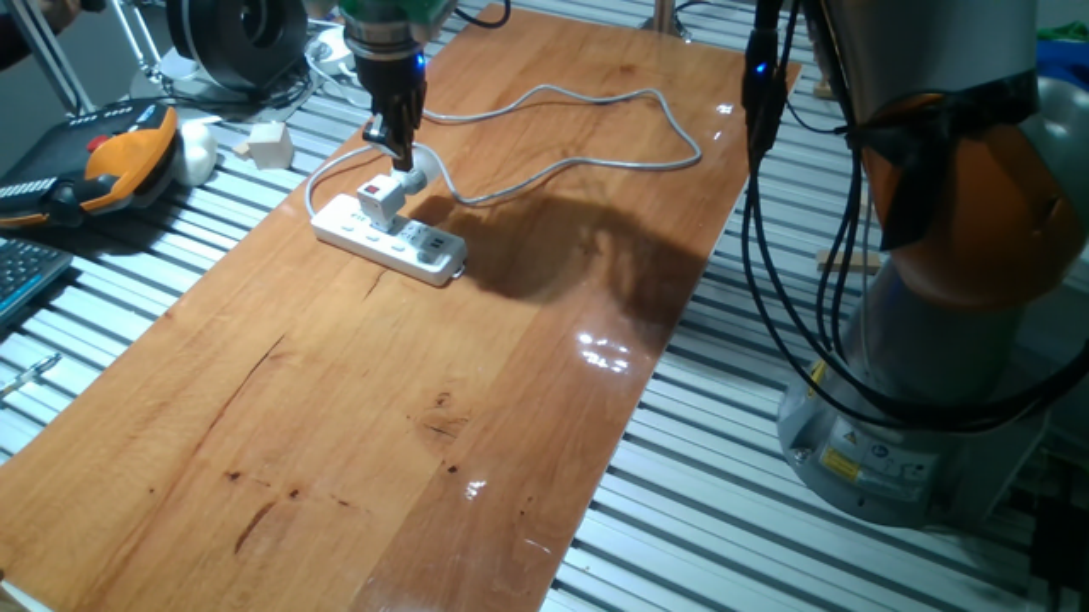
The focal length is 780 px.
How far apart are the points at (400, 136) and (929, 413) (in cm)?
62.7
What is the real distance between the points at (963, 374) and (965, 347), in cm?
2.3
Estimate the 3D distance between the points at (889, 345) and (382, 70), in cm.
57.1
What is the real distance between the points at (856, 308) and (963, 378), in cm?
10.4
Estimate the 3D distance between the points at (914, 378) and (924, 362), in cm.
1.5
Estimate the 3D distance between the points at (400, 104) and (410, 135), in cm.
6.5
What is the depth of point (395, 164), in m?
0.95
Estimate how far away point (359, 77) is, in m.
0.86
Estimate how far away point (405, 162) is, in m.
0.95
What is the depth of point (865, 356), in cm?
68.6
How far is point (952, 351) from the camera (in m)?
0.65
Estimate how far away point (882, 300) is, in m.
0.69
